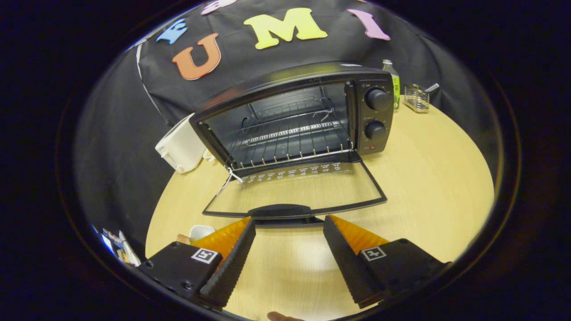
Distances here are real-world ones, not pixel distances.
How far is the spot at pixel (x=282, y=240) away from the spot at pixel (x=203, y=121)?
Roughly 25.9 cm in a straight line.
The spot at pixel (x=299, y=86) is it farther from camera than the spot at pixel (x=187, y=171)?
Nope.
Work out how far the spot at pixel (x=203, y=121) is from the camera's viewpoint.
Somewhere near 20.4 cm.
For this image, determine the depth of the spot at pixel (x=282, y=240).
Somewhere near 19.0 cm.
Guess how far the spot at pixel (x=268, y=182) is from the lens.
The spot at pixel (x=268, y=182) sits about 29.5 cm away.
How far from the camera would you say the spot at pixel (x=386, y=232) is?
About 15.0 cm.
